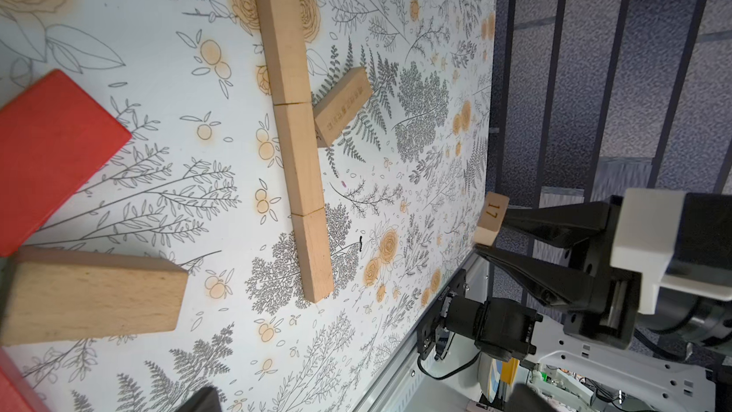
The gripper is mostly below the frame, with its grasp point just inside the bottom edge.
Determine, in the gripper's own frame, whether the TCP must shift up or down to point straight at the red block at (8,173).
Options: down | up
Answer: up
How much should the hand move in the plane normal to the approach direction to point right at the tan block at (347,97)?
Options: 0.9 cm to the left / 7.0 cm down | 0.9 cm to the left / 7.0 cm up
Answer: 0.9 cm to the left / 7.0 cm up
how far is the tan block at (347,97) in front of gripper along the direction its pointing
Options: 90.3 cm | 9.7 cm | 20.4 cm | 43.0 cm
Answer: 20.4 cm
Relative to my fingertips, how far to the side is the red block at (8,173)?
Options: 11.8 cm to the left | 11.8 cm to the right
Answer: 11.8 cm to the left
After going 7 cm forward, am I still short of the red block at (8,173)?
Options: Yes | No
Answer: No
